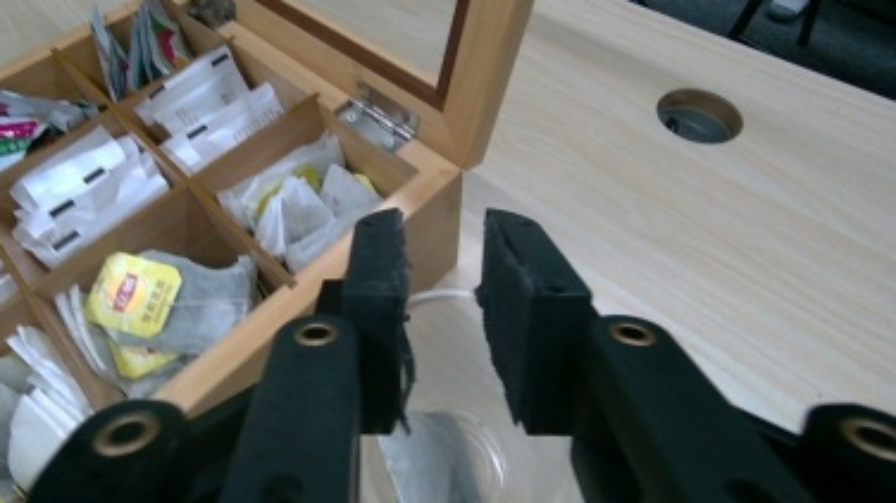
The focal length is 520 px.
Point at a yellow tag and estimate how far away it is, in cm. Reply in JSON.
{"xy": [137, 284], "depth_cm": 19.9}
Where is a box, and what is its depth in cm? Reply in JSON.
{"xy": [406, 108], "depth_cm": 22.0}
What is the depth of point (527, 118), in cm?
32.9
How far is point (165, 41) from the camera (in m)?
0.29
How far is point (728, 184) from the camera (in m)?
0.29
